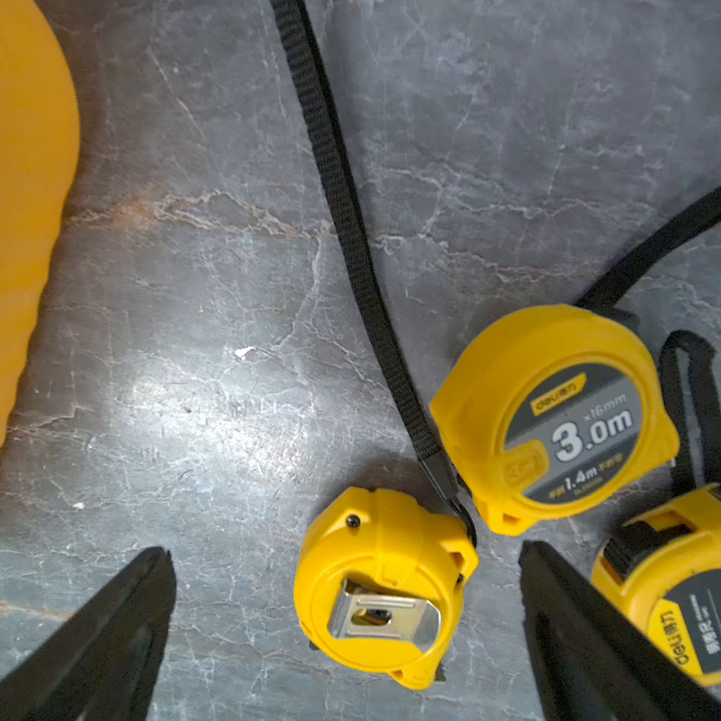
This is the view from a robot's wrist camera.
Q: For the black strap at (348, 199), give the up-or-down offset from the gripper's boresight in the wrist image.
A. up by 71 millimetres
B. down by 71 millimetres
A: A
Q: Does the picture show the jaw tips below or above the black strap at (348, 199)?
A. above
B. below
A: B
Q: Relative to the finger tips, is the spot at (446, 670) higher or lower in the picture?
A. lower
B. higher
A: A
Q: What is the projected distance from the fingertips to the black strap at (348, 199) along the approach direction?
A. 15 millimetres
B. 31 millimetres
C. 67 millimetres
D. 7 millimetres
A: C
